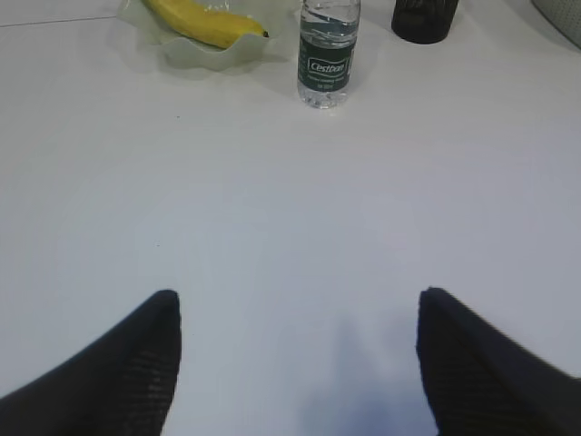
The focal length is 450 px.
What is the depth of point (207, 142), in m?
0.472
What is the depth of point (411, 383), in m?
0.323
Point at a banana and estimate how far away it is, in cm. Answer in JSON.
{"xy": [214, 27], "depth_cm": 54.8}
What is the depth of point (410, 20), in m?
0.592
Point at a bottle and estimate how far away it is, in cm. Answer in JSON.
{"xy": [329, 22], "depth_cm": 43.6}
